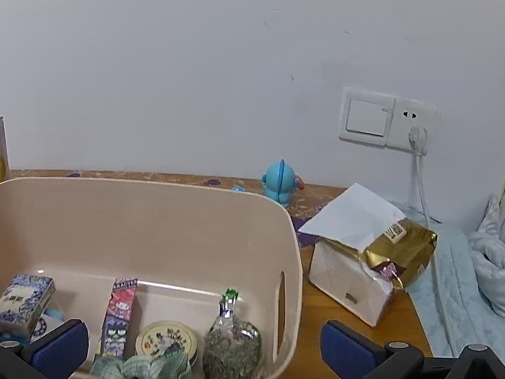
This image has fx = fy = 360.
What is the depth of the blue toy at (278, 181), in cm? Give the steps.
True size ≈ 4.9 cm
Edges: (267, 171), (292, 193)
Size in the image = √((292 − 267)² + (193 − 171)²) = 33 px
Depth = focal length × true size / size in the image = 360 × 4.9 / 33 = 53.5 cm
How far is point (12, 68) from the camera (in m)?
0.529
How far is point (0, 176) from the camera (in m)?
0.458
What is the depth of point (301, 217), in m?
0.518
